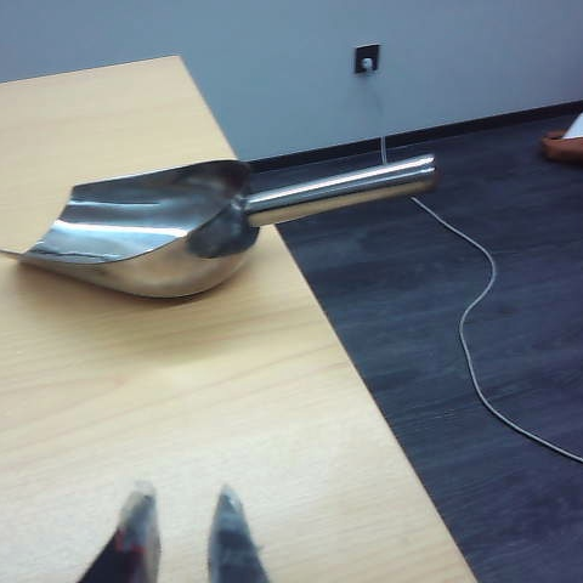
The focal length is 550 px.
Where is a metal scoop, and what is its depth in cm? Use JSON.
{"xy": [122, 218], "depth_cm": 38.6}
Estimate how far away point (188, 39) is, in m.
1.761
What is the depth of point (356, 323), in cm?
141.7
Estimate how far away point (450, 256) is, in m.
1.606
